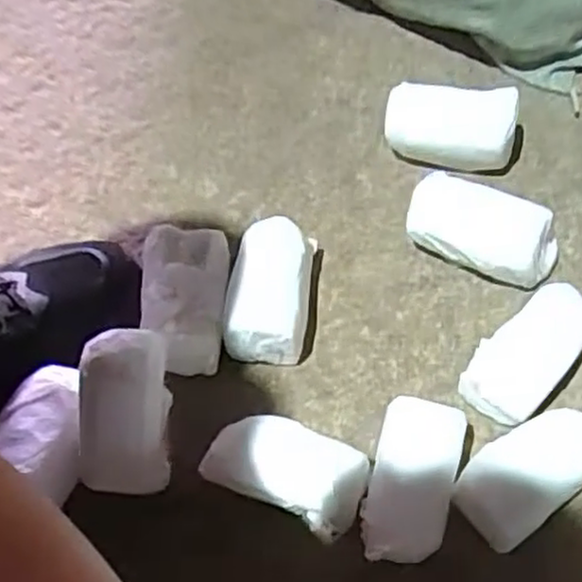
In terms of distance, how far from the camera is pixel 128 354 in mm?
512

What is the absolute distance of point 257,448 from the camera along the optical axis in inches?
19.90

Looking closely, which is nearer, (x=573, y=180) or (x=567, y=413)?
(x=567, y=413)

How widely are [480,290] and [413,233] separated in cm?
7.4

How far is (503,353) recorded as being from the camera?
511 mm

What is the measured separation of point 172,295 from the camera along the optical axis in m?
0.587

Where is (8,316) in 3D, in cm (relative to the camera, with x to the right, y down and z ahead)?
(-20.0, 2.3, 57.4)

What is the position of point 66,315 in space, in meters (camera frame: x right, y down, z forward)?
(-0.163, 0.022, 0.583)

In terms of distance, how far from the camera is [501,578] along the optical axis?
451 mm

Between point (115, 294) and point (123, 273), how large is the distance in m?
0.021

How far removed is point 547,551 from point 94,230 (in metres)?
0.484

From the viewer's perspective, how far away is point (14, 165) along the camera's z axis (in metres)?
0.743

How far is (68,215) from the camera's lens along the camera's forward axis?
709 millimetres

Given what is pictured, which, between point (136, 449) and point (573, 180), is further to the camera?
point (573, 180)

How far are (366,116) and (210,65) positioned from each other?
0.163 m

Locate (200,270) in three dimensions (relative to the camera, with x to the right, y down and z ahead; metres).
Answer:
(-0.066, -0.013, 0.582)

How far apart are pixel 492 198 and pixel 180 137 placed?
310 mm

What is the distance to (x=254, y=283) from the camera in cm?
56.9

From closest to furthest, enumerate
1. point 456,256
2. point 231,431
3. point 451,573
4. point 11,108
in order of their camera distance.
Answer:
1. point 451,573
2. point 231,431
3. point 456,256
4. point 11,108

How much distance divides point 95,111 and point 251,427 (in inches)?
15.16

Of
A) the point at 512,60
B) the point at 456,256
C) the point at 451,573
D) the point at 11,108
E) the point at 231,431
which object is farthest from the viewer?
the point at 11,108

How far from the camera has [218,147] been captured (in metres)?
0.709
